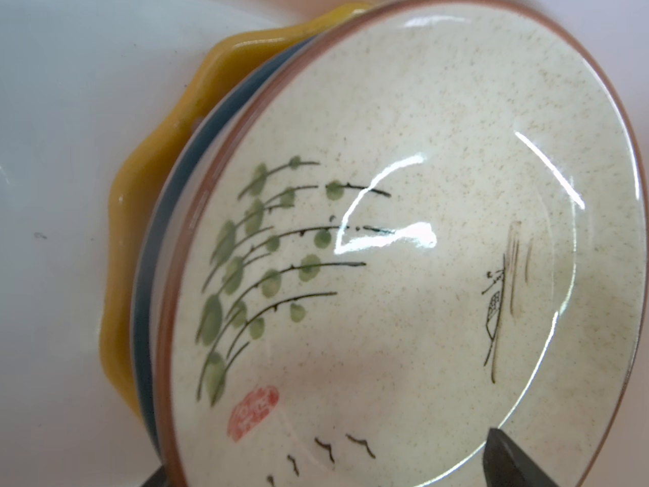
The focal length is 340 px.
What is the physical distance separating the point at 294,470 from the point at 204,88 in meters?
0.114

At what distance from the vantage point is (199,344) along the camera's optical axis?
8.4 centimetres

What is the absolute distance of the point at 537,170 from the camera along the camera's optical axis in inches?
4.94

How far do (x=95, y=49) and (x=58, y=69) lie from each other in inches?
0.49

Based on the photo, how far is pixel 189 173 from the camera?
0.286 feet

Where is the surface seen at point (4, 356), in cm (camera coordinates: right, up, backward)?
(-10.7, -3.6, -12.3)

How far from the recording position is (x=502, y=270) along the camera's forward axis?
0.132 meters

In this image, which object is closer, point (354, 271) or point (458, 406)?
point (354, 271)

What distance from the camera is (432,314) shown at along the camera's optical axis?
124mm

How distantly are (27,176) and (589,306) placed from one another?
21.7 centimetres

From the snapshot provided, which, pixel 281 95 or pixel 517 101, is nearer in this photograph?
pixel 281 95

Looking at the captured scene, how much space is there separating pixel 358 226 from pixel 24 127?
0.108 metres

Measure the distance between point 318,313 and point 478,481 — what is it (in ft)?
0.318

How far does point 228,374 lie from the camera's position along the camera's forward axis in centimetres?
9.3

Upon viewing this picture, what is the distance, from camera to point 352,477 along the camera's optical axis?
0.118m

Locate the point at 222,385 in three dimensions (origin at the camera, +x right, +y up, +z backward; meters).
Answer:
(-0.026, -0.035, -0.091)

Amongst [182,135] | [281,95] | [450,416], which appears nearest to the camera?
[281,95]

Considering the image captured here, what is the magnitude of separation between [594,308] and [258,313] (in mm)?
145

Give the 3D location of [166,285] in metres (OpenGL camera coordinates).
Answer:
(-0.034, -0.009, -0.078)

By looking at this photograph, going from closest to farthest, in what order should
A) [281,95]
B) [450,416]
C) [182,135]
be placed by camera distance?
[281,95], [182,135], [450,416]

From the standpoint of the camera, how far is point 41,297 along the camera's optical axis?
123 millimetres

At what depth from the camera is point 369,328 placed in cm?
11.5

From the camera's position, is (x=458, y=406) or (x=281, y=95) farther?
(x=458, y=406)
